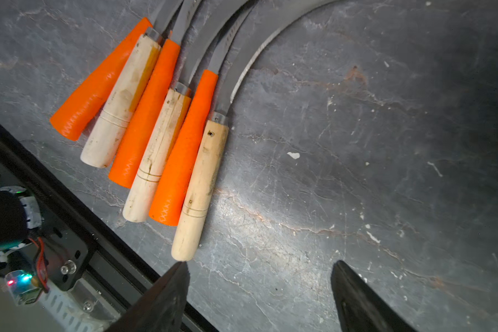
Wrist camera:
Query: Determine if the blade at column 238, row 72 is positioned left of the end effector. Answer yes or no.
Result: Yes
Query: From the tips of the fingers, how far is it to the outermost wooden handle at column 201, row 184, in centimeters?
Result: 9.8 centimeters
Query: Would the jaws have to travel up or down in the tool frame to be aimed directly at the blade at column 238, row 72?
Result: Up
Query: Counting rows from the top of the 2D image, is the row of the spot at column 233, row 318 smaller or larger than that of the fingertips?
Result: Larger
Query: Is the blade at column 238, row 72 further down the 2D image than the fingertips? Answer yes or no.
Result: No
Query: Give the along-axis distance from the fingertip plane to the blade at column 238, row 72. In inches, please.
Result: 5.3 inches
